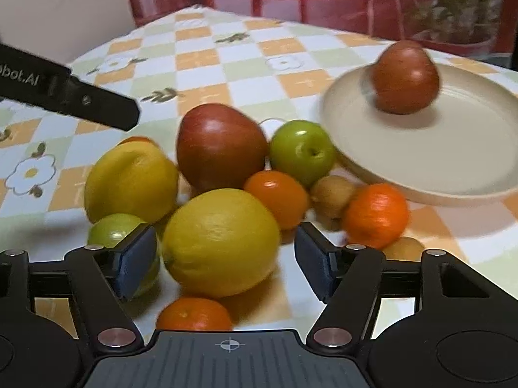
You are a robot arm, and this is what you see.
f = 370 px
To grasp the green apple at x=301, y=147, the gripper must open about 44 millimeters.
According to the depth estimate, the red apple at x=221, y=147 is 224 millimeters from the camera.
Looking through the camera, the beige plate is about 246 millimeters away.
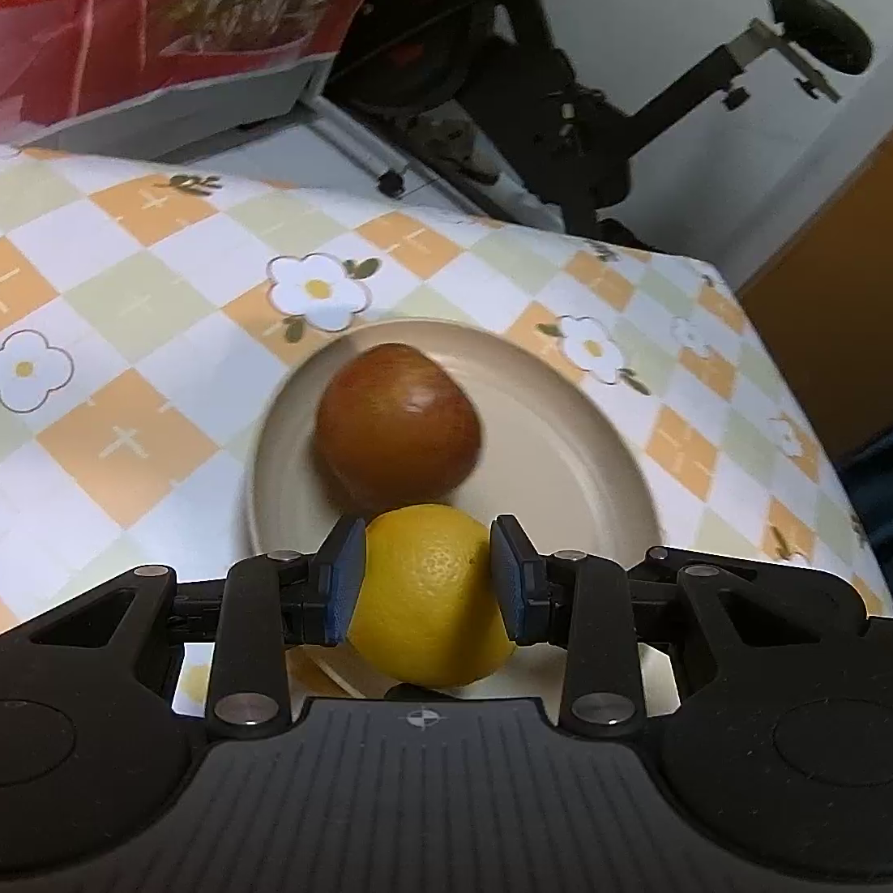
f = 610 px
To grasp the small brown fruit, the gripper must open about 57 millimeters.
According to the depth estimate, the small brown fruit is 217 millimeters from the camera.
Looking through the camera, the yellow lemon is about 153 millimeters away.
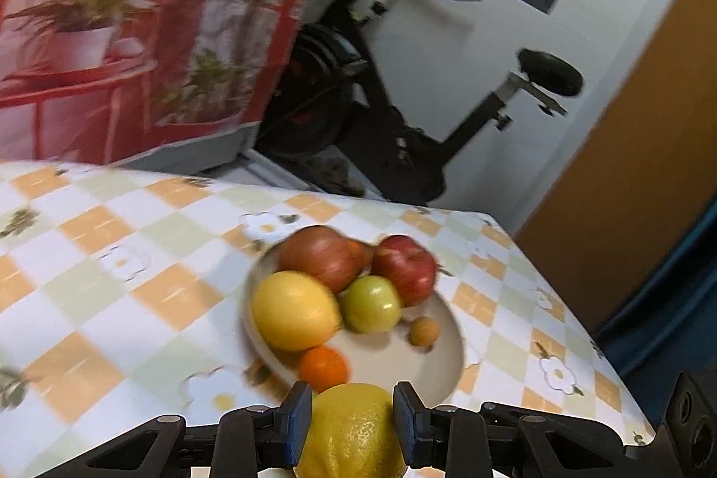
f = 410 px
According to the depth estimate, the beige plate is 334 millimeters from the camera.
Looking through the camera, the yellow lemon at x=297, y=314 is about 271 millimeters away.
